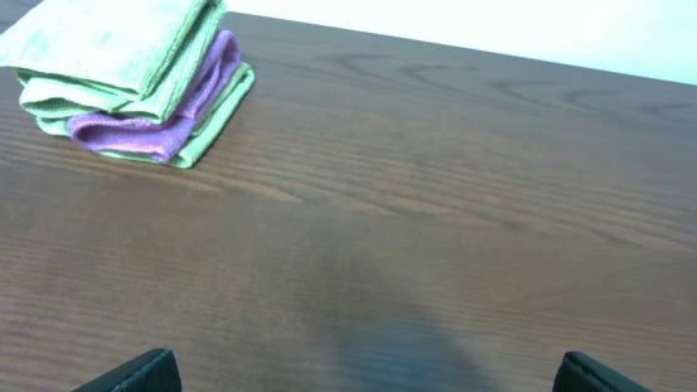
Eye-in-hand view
**Question:** how much further forward from the jaw tips to the cloth @ 101,131
**Answer:** 8.8 inches

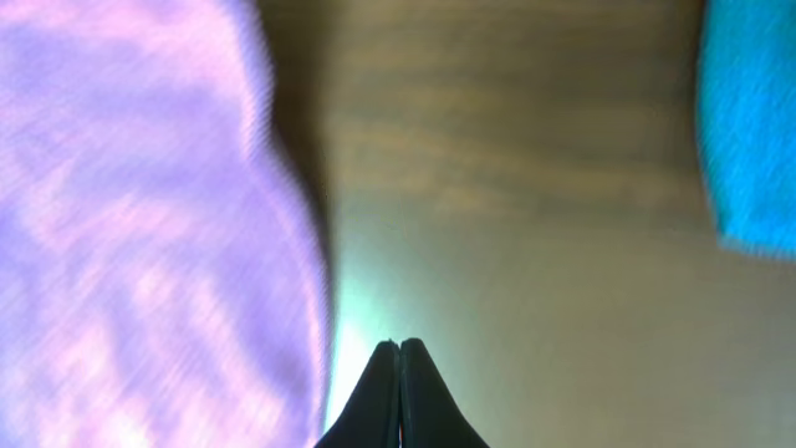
**Question:** how much further forward from the jaw tips to the blue cloth @ 748,70
**Answer:** 3.3 inches

